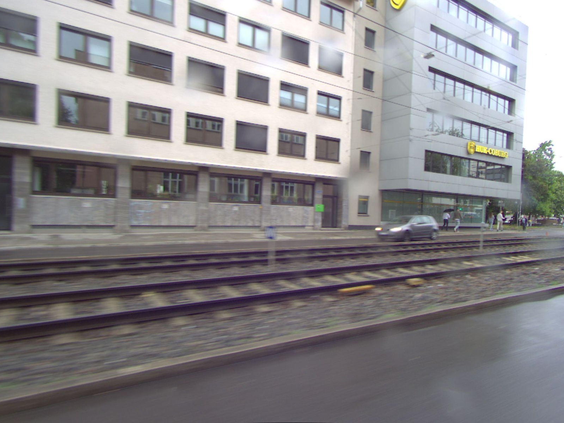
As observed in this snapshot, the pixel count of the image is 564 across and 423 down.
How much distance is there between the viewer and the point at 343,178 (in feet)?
83.9

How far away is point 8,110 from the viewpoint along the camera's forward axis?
19.5 meters

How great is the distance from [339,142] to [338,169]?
190 centimetres

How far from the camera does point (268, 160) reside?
2257cm

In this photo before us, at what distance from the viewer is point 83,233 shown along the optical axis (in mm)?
16610

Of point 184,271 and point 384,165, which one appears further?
point 384,165

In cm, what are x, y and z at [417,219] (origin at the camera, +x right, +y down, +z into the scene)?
(756, 43, 1904)

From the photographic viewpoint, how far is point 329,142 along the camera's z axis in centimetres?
2735

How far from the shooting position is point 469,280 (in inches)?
295

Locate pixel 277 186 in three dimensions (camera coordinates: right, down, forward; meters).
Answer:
(-0.31, -1.61, 23.01)

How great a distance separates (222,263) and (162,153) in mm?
12254

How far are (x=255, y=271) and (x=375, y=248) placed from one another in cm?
714

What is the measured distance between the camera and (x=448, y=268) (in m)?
8.50

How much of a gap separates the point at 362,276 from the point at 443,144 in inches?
909

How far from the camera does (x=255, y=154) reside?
22057mm

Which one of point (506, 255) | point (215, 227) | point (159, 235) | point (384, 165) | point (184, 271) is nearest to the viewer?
point (184, 271)

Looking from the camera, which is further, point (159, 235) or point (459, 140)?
point (459, 140)

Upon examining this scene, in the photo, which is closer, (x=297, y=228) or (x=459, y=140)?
(x=297, y=228)

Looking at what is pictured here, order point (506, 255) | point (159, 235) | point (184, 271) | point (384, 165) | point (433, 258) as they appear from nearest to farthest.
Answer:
point (184, 271) < point (433, 258) < point (506, 255) < point (159, 235) < point (384, 165)

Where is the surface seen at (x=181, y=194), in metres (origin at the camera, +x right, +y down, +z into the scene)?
(-5.71, -0.94, 19.91)

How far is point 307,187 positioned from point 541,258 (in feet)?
50.7

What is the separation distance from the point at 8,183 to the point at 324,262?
15.5 metres

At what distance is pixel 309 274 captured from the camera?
8080 mm
